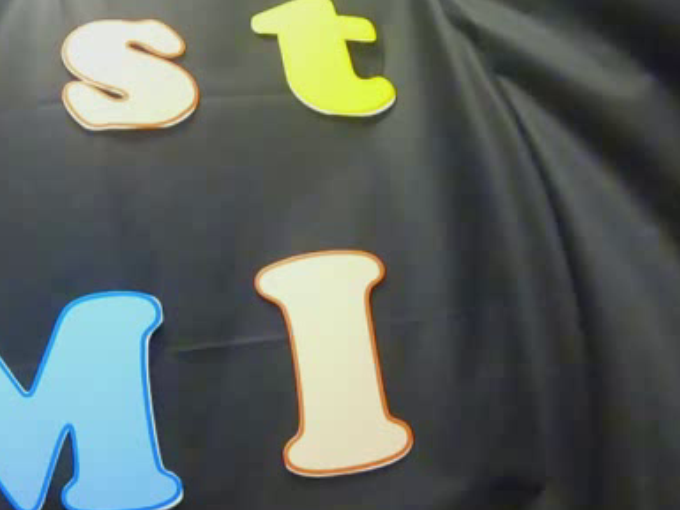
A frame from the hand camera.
What's the camera's distance to the surface at (525, 382)? Round it.
79 cm

Work out how far the surface at (253, 239) is from the surface at (384, 426). Round it.
32 cm

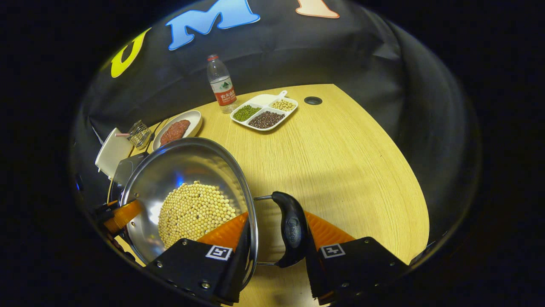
What's the camera's distance to the pot at (187, 166)? Round it.
20 cm

Work out how far the pot at (187, 166) is from the surface at (320, 232). Round it.
22 cm

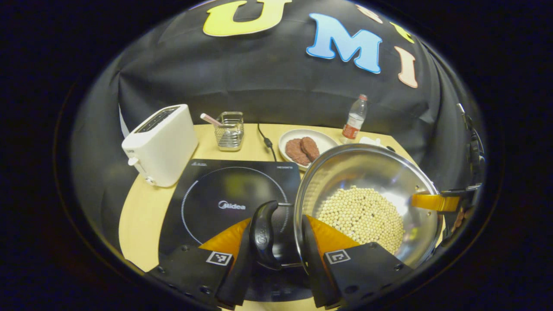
What's the camera's distance to the pot at (368, 203)? Round it.
20 cm

Work out how far the pot at (368, 203) is from the induction cooktop at (216, 190). Round it.
31 cm

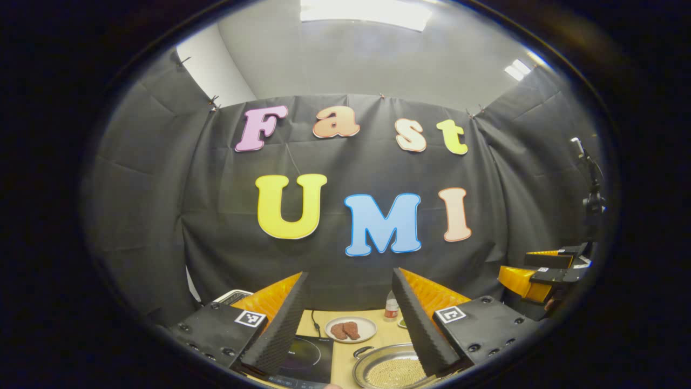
What's the camera's distance to the surface at (248, 131)? Round it.
84 cm

Work out how far the surface at (358, 223) is from the surface at (248, 131). Round it.
86 cm

